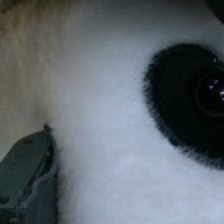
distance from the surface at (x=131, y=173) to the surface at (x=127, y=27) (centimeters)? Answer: 2.6 cm
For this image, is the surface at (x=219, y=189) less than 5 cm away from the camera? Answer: no
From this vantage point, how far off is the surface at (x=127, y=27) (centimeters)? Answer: 8.0 cm
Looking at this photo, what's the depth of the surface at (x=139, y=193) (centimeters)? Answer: 7.7 cm
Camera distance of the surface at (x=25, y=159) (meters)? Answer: 0.079 m
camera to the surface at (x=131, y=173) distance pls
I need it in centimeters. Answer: 7.8 cm
